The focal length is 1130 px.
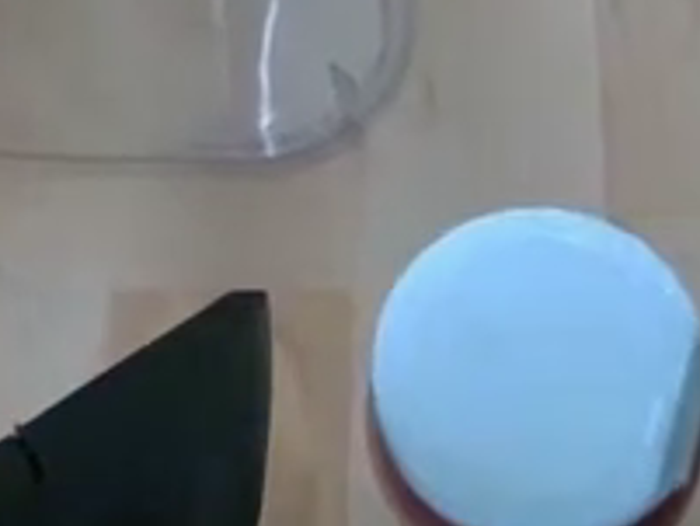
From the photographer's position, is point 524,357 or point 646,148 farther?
point 646,148

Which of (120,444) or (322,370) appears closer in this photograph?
(120,444)

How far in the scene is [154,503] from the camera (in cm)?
7.6

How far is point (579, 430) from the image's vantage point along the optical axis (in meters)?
0.089

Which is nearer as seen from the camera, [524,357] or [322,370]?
[524,357]

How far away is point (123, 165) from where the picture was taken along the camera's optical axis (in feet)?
0.689

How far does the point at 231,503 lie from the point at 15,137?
139mm

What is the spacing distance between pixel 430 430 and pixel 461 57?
0.128m

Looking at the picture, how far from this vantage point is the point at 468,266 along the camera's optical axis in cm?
9.4

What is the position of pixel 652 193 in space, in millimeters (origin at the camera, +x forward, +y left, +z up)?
(194, -53, 12)

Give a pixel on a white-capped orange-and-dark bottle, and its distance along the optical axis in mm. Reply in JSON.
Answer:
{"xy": [531, 377], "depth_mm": 90}

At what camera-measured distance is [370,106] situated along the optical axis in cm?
20.6

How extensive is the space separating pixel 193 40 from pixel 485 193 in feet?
0.211

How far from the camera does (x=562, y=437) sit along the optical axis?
8.9 centimetres

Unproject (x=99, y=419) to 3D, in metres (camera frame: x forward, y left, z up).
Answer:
(0.081, 0.017, -0.011)

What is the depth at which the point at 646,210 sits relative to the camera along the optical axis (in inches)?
7.63

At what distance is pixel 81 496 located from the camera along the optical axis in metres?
0.070
